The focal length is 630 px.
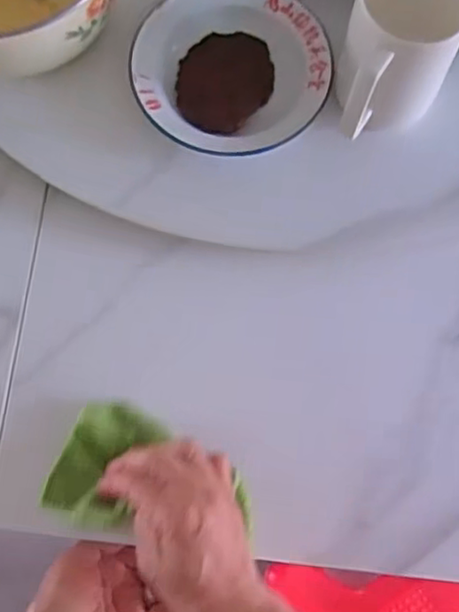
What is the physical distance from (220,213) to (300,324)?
11.1cm

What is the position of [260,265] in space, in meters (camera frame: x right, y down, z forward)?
(0.025, -0.033, 0.514)

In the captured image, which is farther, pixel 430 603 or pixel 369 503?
pixel 430 603

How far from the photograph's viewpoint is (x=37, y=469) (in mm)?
468

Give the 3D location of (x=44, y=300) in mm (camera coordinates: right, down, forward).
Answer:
(-148, -4, 503)

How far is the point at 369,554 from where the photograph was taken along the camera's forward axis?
451 millimetres

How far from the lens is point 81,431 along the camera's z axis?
46.1cm

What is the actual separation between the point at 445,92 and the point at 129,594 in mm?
472

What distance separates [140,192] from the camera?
0.51 m

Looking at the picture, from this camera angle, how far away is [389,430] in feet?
1.56

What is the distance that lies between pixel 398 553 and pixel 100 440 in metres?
0.24

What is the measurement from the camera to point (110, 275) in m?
0.51

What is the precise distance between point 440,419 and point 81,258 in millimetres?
311

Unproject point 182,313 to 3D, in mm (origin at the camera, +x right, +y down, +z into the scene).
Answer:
(-38, 7, 505)

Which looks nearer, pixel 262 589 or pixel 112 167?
pixel 262 589

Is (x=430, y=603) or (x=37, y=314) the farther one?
(x=430, y=603)

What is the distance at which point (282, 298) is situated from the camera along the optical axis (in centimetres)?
50.6

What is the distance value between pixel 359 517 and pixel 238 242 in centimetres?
23.6

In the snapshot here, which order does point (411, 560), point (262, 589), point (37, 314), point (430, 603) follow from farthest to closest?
1. point (430, 603)
2. point (37, 314)
3. point (411, 560)
4. point (262, 589)

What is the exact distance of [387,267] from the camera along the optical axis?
19.39 inches

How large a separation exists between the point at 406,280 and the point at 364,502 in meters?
0.17

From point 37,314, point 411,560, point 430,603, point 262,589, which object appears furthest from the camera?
point 430,603

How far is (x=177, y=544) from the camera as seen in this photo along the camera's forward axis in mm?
390
